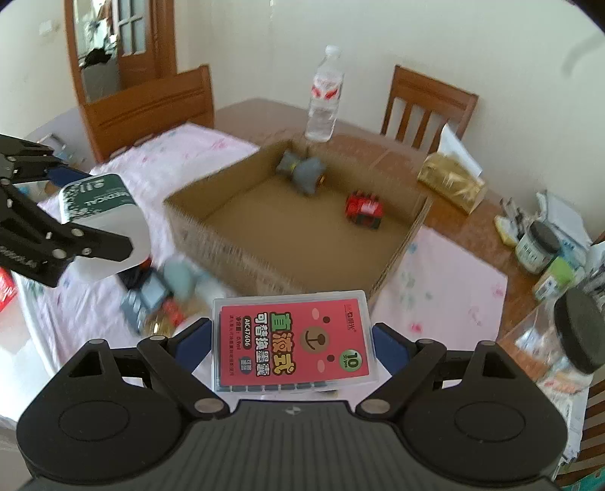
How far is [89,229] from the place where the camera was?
0.126m

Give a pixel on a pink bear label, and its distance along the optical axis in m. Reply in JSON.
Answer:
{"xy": [293, 346], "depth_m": 0.130}

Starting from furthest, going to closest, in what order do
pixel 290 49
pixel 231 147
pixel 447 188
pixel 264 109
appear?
pixel 290 49 > pixel 264 109 > pixel 231 147 > pixel 447 188

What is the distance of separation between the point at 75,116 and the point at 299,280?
1.789 m

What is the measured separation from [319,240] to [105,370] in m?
0.316

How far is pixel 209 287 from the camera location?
271mm

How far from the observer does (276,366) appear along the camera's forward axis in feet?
0.408

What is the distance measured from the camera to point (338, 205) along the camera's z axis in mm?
416

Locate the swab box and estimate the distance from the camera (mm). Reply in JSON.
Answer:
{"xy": [102, 223], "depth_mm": 146}

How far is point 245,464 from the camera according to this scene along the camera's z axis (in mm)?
39

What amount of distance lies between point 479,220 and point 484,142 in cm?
81.6

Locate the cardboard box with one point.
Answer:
(265,264)

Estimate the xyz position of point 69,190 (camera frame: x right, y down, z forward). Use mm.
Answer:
(-168, -51, 157)

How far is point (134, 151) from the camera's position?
1.711 ft

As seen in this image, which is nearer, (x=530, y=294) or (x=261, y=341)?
(x=261, y=341)

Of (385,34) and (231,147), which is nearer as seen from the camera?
(231,147)

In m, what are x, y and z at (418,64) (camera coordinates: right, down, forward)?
(0.541, -0.839, 0.912)

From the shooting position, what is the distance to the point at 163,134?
1.897 feet

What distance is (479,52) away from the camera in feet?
2.327

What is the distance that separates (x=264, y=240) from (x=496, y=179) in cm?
121.7
